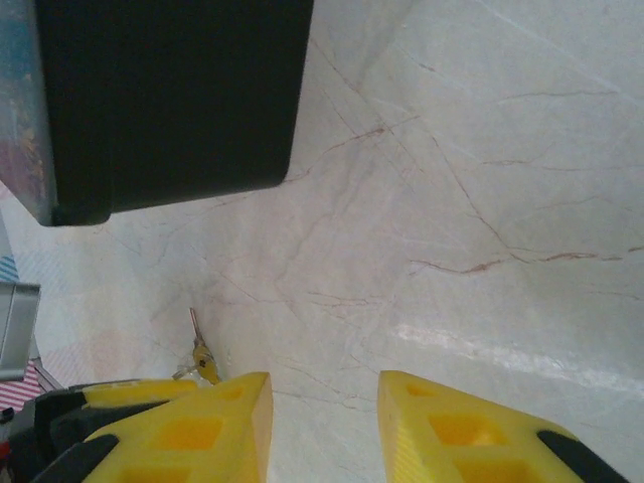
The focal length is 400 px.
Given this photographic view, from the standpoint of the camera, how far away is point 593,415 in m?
0.106

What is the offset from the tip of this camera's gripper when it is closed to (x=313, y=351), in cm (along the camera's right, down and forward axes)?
(-0.3, 1.4, 8.4)

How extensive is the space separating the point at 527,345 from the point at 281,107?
0.369ft

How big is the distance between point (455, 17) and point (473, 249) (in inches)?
2.56

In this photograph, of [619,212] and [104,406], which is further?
[104,406]

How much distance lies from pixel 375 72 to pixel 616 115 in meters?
0.067

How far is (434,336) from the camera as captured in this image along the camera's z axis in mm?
134

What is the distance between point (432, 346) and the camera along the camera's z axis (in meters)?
0.135

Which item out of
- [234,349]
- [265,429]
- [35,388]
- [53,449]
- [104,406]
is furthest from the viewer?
[35,388]

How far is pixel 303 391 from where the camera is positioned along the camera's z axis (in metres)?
0.188

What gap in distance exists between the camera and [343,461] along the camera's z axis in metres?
0.180

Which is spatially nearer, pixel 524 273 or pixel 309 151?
pixel 524 273

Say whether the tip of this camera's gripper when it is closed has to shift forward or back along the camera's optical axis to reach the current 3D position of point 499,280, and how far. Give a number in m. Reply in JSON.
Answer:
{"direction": "forward", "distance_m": 0.022}

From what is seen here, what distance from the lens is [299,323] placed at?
17.9cm

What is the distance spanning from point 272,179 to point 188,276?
0.108 m

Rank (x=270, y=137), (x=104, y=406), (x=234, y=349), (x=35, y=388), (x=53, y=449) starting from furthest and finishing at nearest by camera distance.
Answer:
1. (x=35, y=388)
2. (x=234, y=349)
3. (x=104, y=406)
4. (x=53, y=449)
5. (x=270, y=137)

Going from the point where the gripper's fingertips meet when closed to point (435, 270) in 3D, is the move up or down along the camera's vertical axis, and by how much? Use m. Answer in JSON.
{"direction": "up", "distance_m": 0.026}

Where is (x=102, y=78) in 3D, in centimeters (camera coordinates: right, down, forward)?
(-5.2, -3.9, 9.4)

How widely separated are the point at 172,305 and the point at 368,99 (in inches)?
7.60

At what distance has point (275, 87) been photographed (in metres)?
0.138

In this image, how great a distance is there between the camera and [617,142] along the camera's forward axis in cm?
9.0

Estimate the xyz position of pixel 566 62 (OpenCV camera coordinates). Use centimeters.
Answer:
(5.9, -4.3, 9.3)

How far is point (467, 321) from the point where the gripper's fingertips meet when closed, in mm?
57

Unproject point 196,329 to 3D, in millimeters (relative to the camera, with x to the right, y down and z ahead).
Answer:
(-74, 53, 243)

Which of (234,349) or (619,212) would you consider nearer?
(619,212)

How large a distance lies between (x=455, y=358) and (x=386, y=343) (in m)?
0.026

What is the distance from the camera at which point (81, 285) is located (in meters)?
0.383
